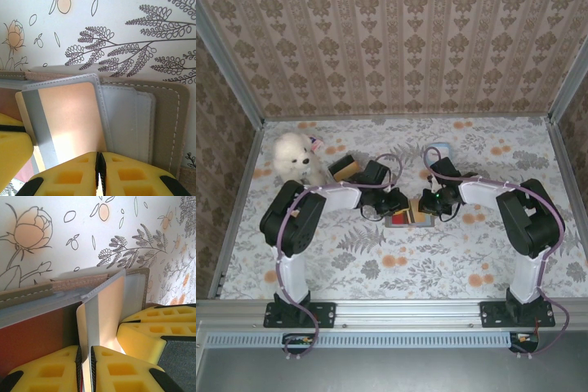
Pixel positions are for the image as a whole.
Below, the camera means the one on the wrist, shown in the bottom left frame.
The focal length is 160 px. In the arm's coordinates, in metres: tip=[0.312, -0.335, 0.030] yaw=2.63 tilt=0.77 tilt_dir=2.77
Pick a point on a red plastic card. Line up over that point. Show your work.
Red plastic card: at (24, 339)
Spot straight below the gripper: (86, 352)
Offset right in the picture ≈ -0.032 m
Offset up in the picture ≈ 0.024 m
Picture right, in the arm's axes = (cos(yaw), sin(yaw)) = (cos(2.63), sin(2.63)) = (-0.872, 0.490)
Picture up, in the arm's axes = (-sin(yaw), cos(yaw)) = (-0.490, -0.872)
Move = offset right × picture right + offset up × picture up = -0.032 × (-0.872, 0.490) + 0.024 × (-0.490, -0.872) = (0.016, -0.037) m
Goal = tip + move = (0.312, -0.335) + (0.016, -0.037) = (0.328, -0.372) m
Distance to move = √(0.016² + (-0.037)²) = 0.040 m
Lined up before the move (within 0.02 m)? 0.040 ≥ 0.02, so no
